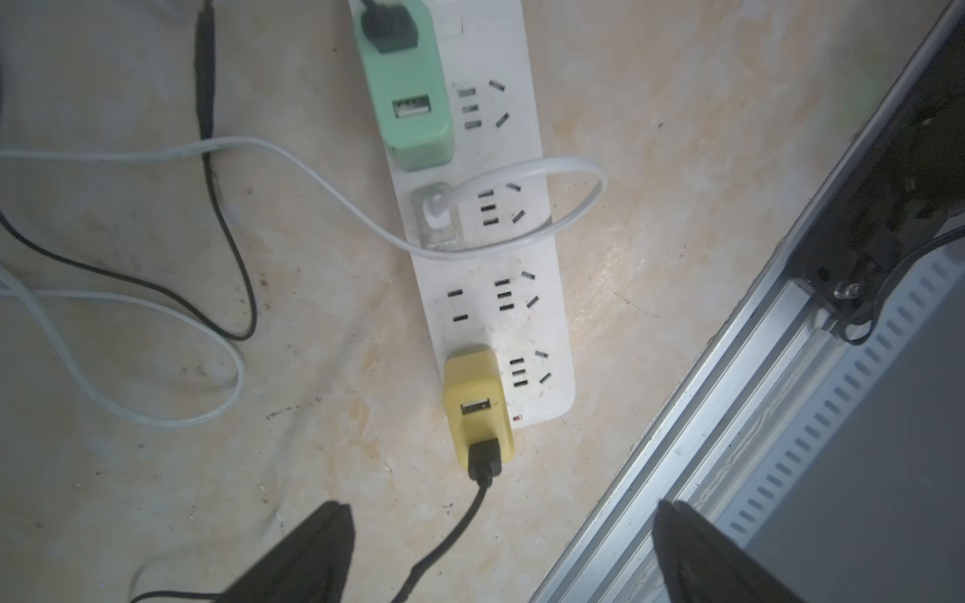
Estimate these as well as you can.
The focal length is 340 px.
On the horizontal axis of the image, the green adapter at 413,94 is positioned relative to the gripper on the left.
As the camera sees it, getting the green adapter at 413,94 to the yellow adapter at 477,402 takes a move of 2.1 cm right, 10.7 cm down and 3.4 cm forward.
